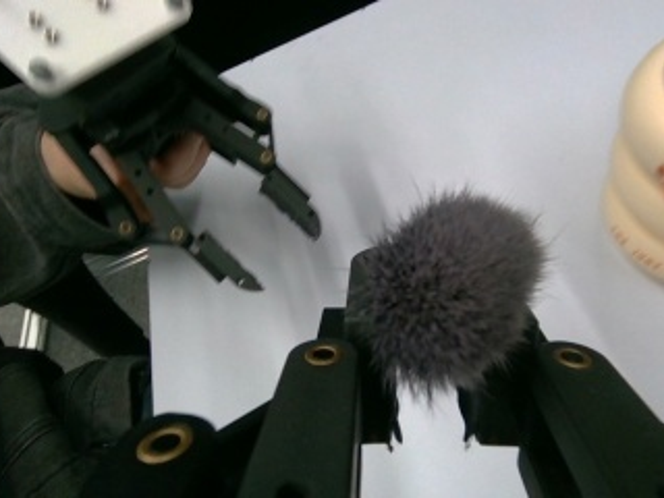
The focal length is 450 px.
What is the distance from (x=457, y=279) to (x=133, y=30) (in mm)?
175

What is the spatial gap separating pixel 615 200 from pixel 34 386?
1.463ft

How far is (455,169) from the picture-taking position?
313mm

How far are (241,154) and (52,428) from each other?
0.28 meters

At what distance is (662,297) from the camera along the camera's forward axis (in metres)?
0.22

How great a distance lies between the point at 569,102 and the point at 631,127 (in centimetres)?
14.5

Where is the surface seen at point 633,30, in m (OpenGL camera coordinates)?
(0.231, 0.168, -0.322)

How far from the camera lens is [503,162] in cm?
30.1

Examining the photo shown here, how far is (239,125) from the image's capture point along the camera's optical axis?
0.803 feet

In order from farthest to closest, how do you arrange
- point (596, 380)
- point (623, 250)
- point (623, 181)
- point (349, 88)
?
point (349, 88) > point (623, 250) > point (623, 181) > point (596, 380)

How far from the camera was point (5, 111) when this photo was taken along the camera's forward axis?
0.940 ft

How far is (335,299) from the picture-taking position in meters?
0.29

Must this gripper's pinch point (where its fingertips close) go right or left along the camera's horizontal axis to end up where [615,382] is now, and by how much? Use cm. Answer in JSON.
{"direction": "right", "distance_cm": 2.0}

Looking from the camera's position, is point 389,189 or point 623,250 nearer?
point 623,250

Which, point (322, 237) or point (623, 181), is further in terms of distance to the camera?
point (322, 237)

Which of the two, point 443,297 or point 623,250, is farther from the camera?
point 623,250

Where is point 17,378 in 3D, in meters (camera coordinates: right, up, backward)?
(-0.253, -0.105, -0.389)

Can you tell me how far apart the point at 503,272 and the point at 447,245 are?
0.01 m

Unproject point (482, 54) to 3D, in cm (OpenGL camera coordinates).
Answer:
(12.6, 16.2, -36.6)

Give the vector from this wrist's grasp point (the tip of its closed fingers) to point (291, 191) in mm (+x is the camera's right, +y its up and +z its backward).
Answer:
(-39, 35, -119)

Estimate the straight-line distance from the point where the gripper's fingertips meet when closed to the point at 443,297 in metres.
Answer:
0.04

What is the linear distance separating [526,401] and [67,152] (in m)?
0.23

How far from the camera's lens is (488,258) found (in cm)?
7.2

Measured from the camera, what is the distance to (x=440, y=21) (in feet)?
1.34

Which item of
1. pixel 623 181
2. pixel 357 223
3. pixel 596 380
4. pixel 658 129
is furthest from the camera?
pixel 357 223

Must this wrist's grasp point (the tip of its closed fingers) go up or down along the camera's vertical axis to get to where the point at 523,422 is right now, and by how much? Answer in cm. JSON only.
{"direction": "down", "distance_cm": 2.2}

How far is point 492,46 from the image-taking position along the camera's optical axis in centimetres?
36.7
